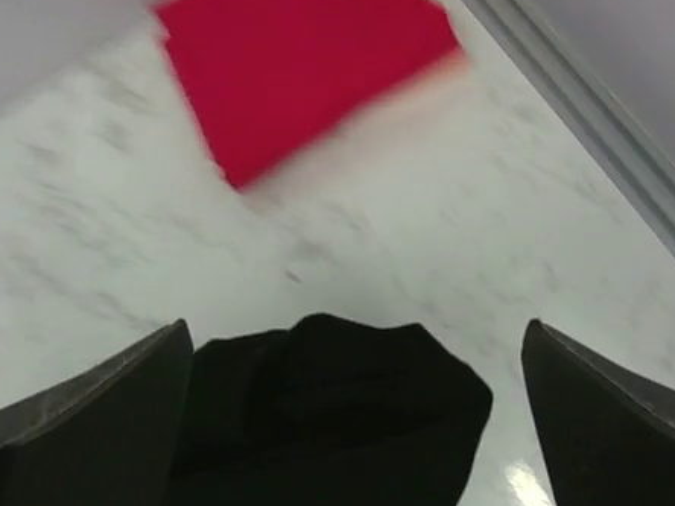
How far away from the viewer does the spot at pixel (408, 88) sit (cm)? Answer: about 56.0 cm
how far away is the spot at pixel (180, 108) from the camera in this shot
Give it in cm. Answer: about 60.7 cm
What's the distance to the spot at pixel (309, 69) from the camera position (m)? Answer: about 0.529 m
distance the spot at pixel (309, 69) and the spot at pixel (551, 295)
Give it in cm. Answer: about 28.5 cm
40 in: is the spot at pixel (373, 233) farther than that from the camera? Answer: no
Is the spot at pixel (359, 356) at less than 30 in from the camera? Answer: yes
